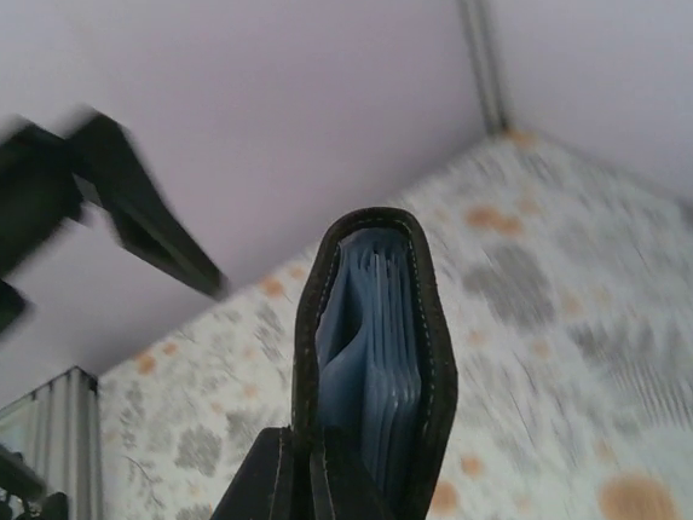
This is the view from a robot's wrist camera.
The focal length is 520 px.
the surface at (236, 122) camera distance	65 cm
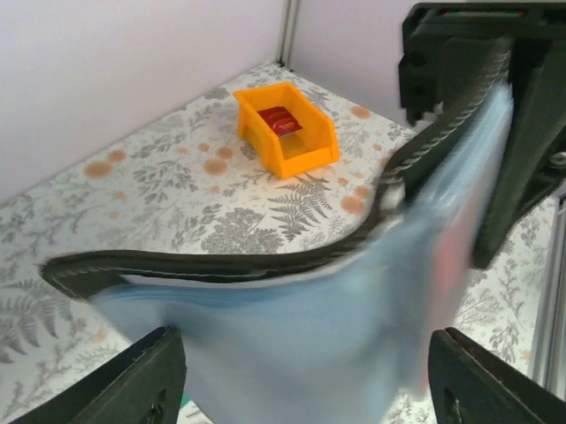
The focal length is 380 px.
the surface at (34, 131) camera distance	53 cm
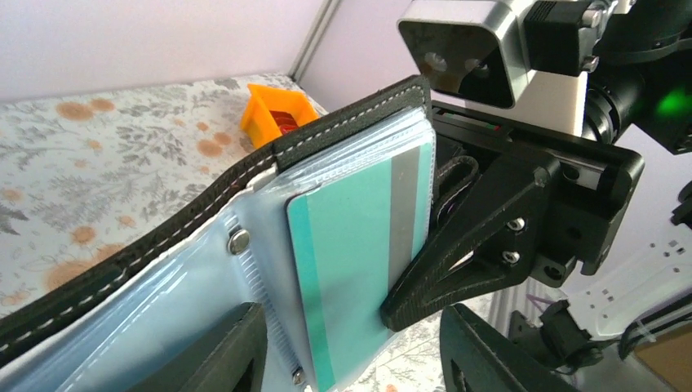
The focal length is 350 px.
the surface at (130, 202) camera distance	43 cm
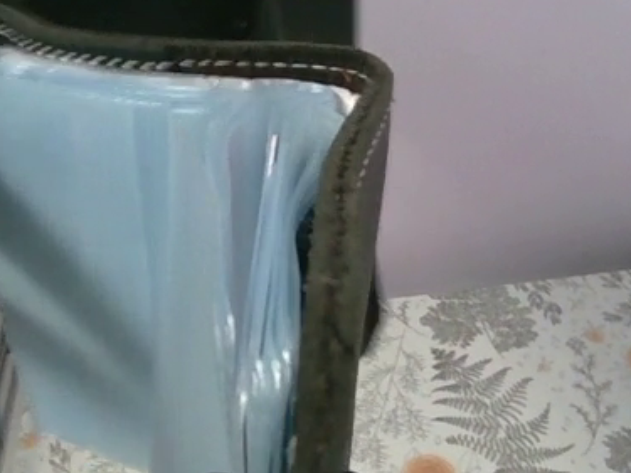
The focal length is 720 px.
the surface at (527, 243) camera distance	76 cm
